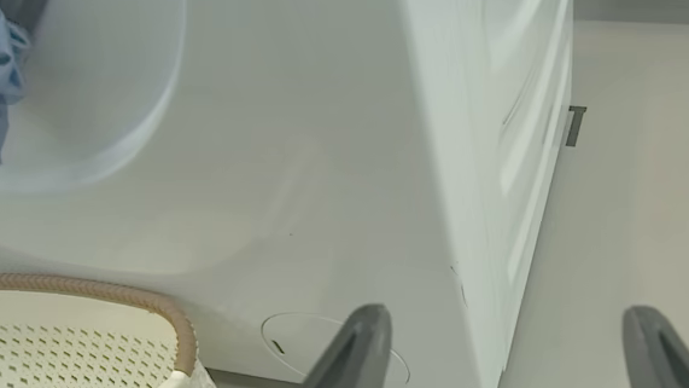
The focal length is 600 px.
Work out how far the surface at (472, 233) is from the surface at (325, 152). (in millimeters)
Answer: 102 mm
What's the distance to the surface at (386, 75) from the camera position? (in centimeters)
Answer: 26.3 cm
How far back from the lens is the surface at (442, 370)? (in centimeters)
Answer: 40.7 cm
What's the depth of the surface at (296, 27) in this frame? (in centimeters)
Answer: 26.6 cm
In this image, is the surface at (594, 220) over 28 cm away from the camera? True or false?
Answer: True
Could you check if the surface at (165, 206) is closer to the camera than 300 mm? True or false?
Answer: False
